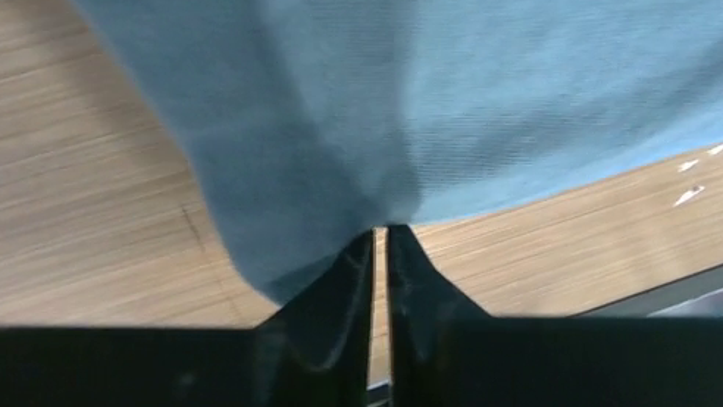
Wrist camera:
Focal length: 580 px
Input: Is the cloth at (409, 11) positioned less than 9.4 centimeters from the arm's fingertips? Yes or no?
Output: Yes
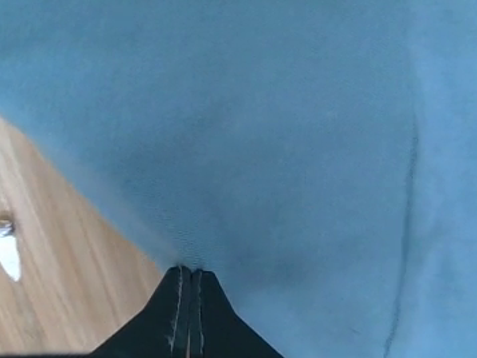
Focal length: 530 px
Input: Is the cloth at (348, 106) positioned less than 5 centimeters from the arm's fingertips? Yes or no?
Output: No
